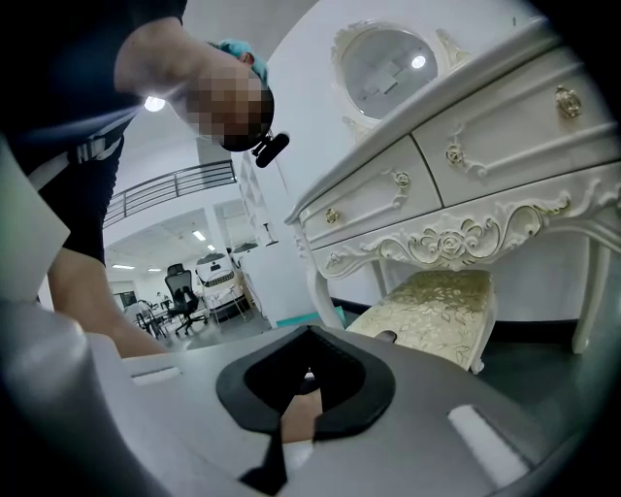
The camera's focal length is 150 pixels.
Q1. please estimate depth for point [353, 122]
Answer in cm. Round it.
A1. I'd say 53 centimetres.

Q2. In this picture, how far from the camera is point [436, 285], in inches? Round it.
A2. Around 11 inches.

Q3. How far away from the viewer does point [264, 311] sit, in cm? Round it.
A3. That's 106 centimetres.

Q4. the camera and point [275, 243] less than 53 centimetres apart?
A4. No

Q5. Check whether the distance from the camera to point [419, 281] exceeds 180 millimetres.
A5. Yes

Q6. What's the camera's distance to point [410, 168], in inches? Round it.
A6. Approximately 7 inches.

